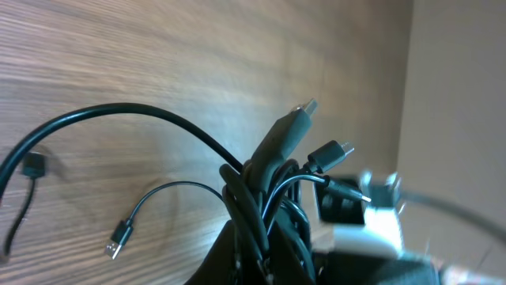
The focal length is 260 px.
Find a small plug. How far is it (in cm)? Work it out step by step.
Position in the image: (123, 229)
Edge pixels: (109, 255), (130, 220)
Span in the image = sqrt((130 - 109)^2 + (255 - 220)^2) = 41 px
Physical span: about 3.5 cm
Depth = focal length * physical span / span in the image = 260 * 3.5 / 41 = 22.2 cm
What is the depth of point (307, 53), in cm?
40.8
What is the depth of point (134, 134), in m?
0.237
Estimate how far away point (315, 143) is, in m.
0.453
